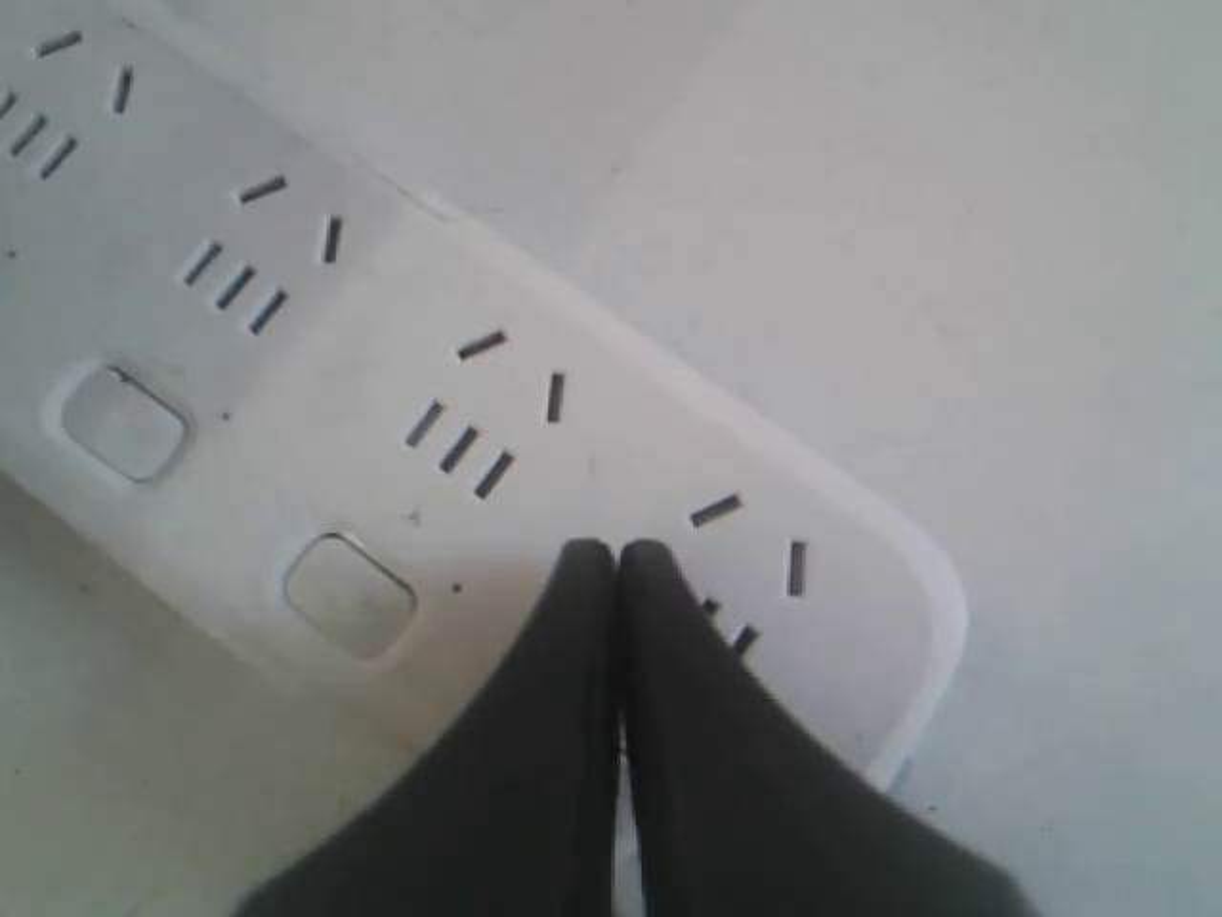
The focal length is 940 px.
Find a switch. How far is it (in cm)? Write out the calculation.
Pixel: (348, 595)
Edges: (299, 555), (399, 637)
Span in pixels = sqrt((399 - 299)^2 + (637 - 555)^2) = 129 px
Actual span ≈ 1.9 cm
Distance from the camera = focal length * actual span / span in pixels = 940 * 1.9 / 129 = 13.8 cm
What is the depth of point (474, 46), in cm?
17.2
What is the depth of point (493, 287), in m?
0.142
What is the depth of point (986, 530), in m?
0.150
